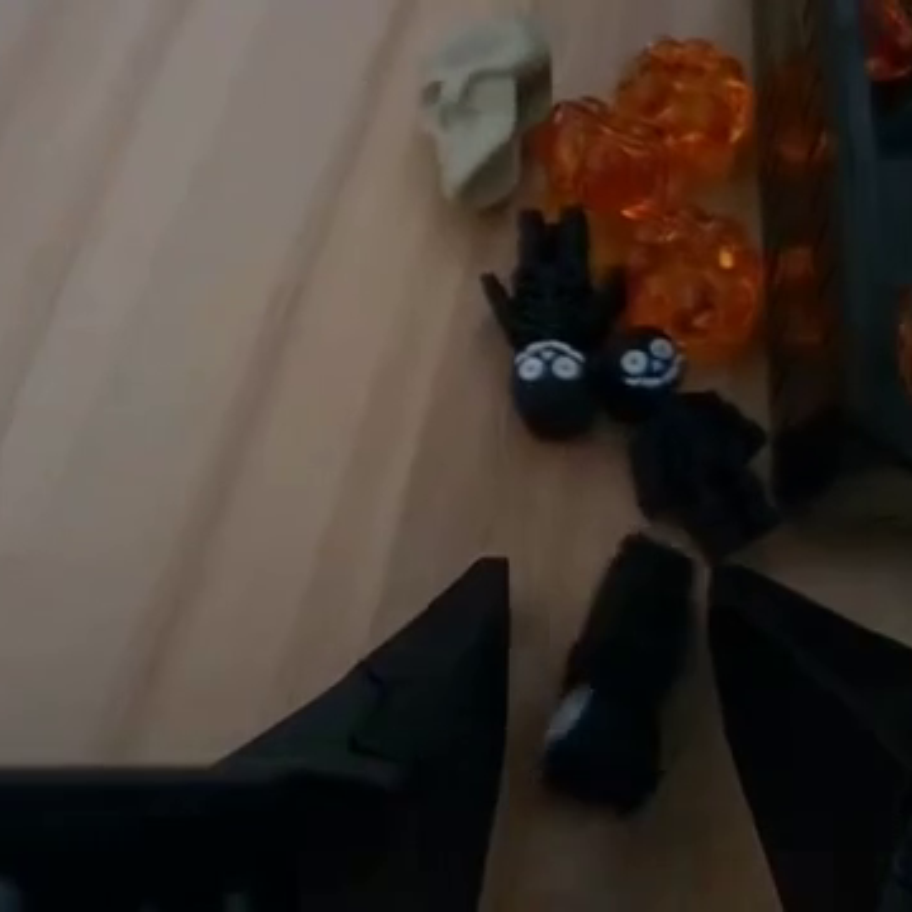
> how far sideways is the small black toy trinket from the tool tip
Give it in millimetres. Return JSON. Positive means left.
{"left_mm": 2}
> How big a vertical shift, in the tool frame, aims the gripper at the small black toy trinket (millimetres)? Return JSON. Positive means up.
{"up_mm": -3}
